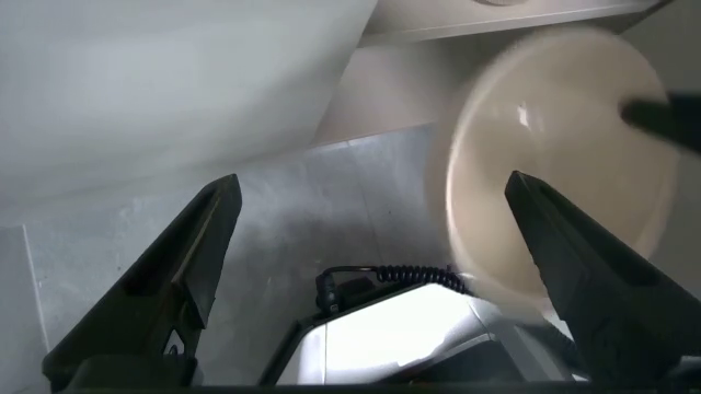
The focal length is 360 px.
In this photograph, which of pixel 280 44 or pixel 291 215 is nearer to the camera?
pixel 280 44

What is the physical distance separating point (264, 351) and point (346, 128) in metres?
0.41

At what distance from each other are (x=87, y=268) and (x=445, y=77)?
67.2 centimetres

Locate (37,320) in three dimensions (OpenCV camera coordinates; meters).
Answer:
(-0.460, 0.174, 0.528)

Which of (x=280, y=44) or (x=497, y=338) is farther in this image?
(x=497, y=338)

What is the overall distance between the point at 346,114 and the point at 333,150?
0.427ft

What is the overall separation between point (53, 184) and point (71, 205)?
91mm

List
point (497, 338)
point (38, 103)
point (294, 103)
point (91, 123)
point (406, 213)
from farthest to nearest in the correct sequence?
point (406, 213) > point (497, 338) > point (294, 103) > point (91, 123) > point (38, 103)

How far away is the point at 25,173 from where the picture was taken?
11.67 inches

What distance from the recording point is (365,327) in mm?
444

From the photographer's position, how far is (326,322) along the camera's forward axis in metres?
0.43

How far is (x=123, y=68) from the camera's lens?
0.662ft

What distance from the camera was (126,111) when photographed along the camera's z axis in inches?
9.83

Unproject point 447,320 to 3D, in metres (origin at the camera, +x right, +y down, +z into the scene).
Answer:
(0.134, 0.158, 0.481)

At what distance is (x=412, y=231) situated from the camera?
0.72 meters

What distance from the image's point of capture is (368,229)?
2.287ft

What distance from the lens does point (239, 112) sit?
31.6cm

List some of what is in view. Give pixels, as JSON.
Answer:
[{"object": "bowl", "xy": [577, 138]}]
